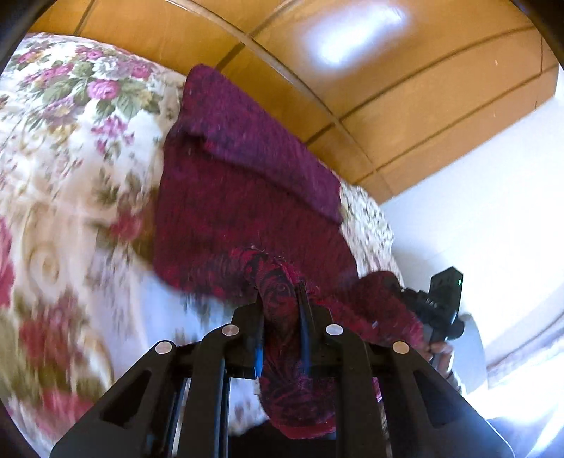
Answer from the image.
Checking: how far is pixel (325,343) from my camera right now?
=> 2.9 in
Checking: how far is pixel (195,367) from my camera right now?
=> 2.2 in
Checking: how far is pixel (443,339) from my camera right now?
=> 9.7 in
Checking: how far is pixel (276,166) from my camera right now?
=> 12.6 in
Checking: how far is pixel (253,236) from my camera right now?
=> 9.9 in
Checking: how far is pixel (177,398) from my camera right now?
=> 2.1 in
